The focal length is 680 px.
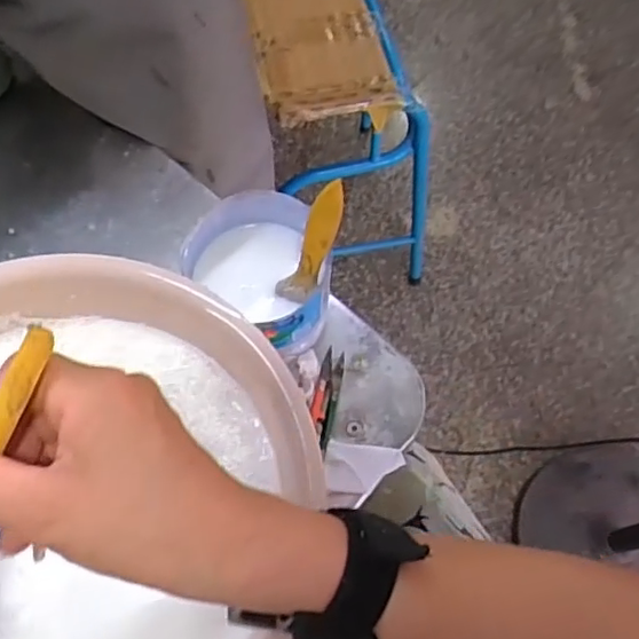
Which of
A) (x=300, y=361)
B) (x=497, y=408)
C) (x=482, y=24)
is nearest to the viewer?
(x=300, y=361)

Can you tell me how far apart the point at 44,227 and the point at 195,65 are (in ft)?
0.631

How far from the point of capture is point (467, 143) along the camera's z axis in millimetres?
1565

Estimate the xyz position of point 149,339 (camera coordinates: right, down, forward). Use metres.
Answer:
(-0.117, 0.014, 0.470)

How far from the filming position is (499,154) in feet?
5.073

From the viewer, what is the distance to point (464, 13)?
1.737 metres

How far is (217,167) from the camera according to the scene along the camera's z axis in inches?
28.60

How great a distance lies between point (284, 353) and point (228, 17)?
0.298m

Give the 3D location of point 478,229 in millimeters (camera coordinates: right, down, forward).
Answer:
(339, -192, 1456)

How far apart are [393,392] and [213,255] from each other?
0.174 m

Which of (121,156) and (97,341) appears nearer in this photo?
(97,341)

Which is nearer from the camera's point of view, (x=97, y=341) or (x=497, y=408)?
(x=97, y=341)

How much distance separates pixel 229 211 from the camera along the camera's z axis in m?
0.503

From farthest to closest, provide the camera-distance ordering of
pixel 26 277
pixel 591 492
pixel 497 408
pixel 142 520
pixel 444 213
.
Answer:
pixel 444 213
pixel 497 408
pixel 591 492
pixel 26 277
pixel 142 520

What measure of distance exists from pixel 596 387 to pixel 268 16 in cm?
88.2

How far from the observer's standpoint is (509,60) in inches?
66.12

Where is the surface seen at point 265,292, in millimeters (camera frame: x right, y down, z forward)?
(-41, -20, 508)

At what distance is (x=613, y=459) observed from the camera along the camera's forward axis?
1187 millimetres

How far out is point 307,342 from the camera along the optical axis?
0.529m

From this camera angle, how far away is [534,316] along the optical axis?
1372mm

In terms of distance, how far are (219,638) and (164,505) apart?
175mm

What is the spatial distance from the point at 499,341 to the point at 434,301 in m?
0.150

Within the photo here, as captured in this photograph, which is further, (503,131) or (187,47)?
(503,131)
